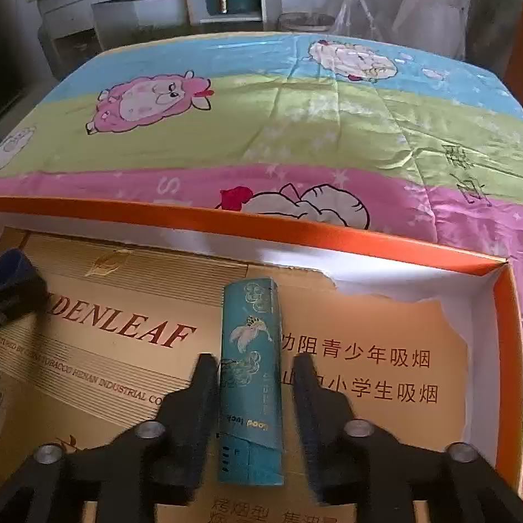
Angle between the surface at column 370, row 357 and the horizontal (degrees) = 2
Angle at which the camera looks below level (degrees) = 56
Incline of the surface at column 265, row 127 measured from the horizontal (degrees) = 0
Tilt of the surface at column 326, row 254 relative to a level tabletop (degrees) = 80
